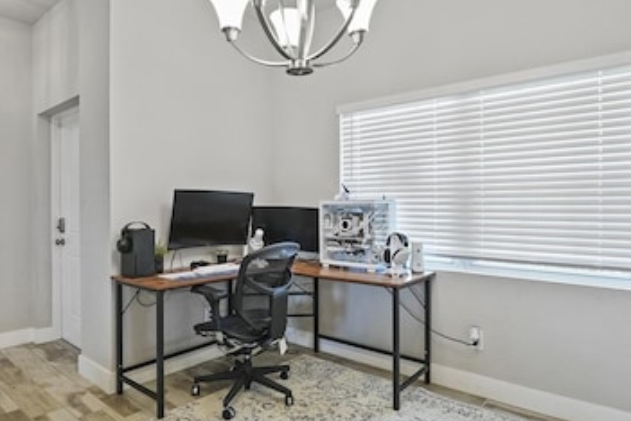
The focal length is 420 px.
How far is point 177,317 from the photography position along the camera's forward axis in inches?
126

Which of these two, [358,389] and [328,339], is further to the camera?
[328,339]

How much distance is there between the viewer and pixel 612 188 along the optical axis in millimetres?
2467

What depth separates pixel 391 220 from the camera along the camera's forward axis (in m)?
3.16

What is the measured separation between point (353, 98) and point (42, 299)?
3351 mm

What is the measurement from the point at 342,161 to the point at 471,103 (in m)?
1.08

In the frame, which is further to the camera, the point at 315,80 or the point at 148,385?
the point at 315,80

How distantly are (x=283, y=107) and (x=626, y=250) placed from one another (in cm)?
274

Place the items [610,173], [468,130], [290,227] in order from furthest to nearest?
1. [290,227]
2. [468,130]
3. [610,173]

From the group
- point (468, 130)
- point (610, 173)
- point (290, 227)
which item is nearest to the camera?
point (610, 173)

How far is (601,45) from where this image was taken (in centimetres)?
248

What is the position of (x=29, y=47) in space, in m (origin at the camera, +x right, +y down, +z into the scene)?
(-2.67, -1.51, 3.67)

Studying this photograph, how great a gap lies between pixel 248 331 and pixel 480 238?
166 cm

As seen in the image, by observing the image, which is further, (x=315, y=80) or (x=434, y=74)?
(x=315, y=80)

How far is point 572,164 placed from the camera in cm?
258

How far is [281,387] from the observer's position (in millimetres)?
2593

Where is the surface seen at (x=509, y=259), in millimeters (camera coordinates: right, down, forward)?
(1231, 319, 2807)

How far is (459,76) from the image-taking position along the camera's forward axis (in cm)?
295

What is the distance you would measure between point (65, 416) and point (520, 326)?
9.34 feet

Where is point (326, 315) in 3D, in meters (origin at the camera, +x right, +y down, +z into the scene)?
(0.07, 0.90, 3.60)

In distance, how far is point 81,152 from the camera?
2989 millimetres

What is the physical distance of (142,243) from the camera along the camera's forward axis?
8.95 ft

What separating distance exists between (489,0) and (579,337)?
85.2 inches
